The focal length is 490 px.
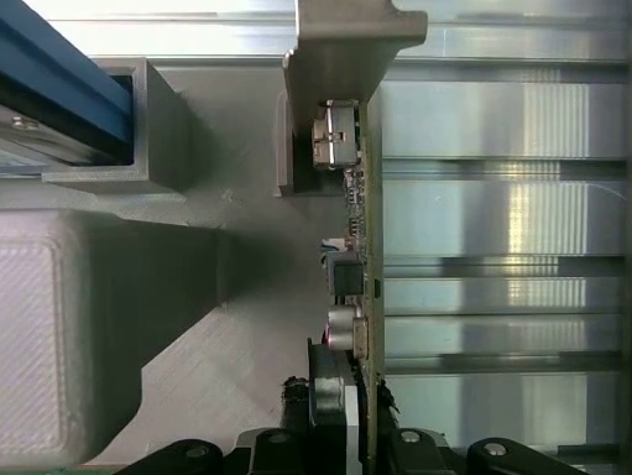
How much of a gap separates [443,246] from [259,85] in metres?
0.10

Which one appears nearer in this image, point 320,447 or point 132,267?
point 132,267

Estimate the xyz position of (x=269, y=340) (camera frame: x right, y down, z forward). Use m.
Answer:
(-0.019, 0.041, 0.192)

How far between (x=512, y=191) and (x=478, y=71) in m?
0.05

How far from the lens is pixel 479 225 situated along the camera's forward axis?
19.9 centimetres

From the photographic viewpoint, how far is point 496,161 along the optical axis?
0.652 feet

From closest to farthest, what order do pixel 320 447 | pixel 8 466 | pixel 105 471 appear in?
pixel 8 466
pixel 320 447
pixel 105 471

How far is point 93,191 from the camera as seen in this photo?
178mm

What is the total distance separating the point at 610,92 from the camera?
0.20 m

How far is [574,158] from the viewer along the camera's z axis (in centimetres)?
19.9

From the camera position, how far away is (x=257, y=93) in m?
0.19

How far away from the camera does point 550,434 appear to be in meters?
0.20

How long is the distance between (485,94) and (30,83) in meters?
0.16

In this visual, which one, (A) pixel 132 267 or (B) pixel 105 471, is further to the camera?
(B) pixel 105 471

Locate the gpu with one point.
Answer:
[362,203]

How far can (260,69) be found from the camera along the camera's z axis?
194 mm

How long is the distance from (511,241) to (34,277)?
0.608 feet

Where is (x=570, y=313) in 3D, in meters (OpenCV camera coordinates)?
(0.106, 0.032, 0.200)
